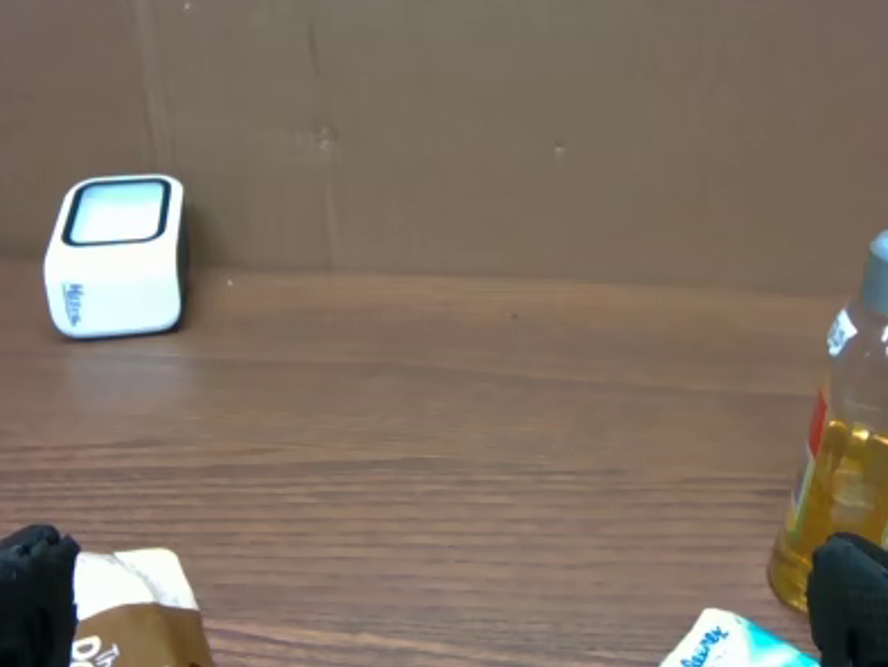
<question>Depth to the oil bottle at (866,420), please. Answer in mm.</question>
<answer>roughly 274 mm</answer>
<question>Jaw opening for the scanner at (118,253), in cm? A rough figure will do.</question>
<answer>roughly 9 cm</answer>
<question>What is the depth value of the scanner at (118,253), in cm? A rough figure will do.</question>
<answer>roughly 51 cm</answer>
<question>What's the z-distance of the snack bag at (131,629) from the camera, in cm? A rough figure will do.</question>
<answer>roughly 28 cm</answer>
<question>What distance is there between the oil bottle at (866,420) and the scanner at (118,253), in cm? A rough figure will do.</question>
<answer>roughly 47 cm</answer>
